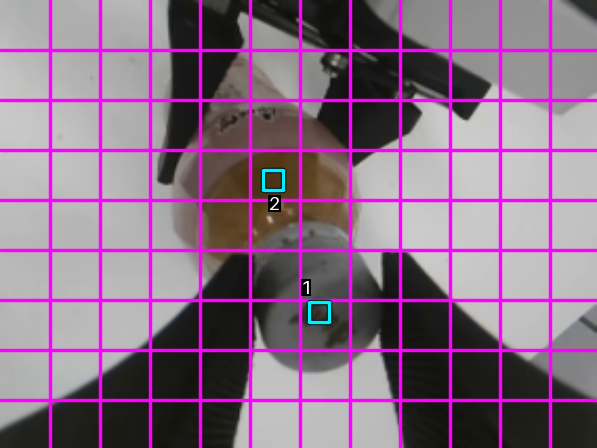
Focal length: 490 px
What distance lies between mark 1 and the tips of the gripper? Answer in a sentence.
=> Right now, mark 1 is 1.5 centimeters from the gripper tips.
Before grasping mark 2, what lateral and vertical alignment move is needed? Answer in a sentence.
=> Aiming the tool tip at mark 2 without moving forward requires 1.2 centimeters to the left and 2.1 centimeters up.
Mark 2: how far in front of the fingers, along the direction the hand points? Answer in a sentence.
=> The forward offset of mark 2 from the gripper's fingertips along the gripper's pointing direction is 2.1 centimeters.
